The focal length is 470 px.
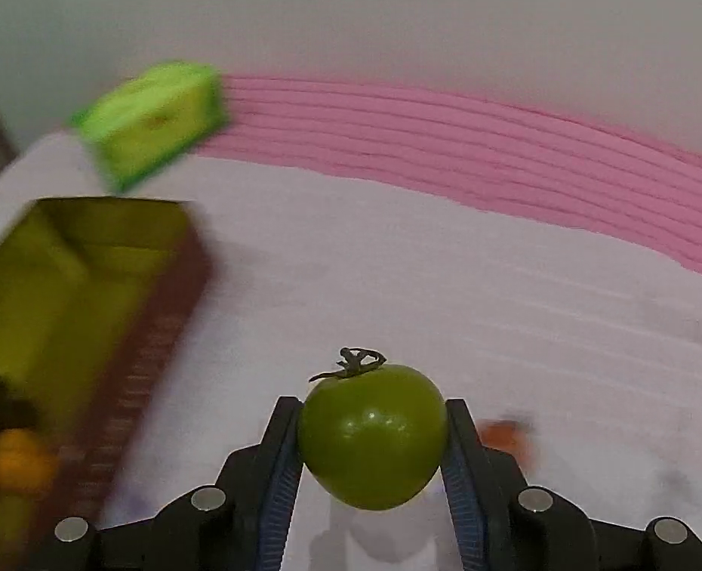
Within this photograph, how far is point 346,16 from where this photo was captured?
0.39 meters

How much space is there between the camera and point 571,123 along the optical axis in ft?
1.14

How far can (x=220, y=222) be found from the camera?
32.4 centimetres

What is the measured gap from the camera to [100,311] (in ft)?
0.92

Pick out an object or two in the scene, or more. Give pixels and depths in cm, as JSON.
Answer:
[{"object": "green tomato", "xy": [373, 436], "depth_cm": 9.5}, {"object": "pink mat", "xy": [594, 157], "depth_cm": 32.0}, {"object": "tin", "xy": [81, 270], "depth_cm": 30.9}]

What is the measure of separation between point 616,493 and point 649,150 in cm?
28.5

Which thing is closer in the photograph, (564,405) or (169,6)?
(564,405)

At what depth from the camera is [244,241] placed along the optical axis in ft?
1.01

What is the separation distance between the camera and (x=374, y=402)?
0.318ft

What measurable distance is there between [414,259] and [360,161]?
0.371 feet

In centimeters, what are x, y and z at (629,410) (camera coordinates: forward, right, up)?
(19.2, 13.5, -6.1)

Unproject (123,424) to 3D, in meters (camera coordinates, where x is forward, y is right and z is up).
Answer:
(0.208, -0.115, -0.070)

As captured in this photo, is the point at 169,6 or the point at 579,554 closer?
the point at 579,554

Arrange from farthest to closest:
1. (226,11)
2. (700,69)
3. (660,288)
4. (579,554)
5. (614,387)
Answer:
1. (226,11)
2. (700,69)
3. (660,288)
4. (614,387)
5. (579,554)

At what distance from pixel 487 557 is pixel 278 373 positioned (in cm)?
18.2

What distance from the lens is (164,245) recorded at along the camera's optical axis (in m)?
0.30

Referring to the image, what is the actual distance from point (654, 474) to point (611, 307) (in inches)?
3.87

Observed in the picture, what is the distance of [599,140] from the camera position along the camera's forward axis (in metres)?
0.33
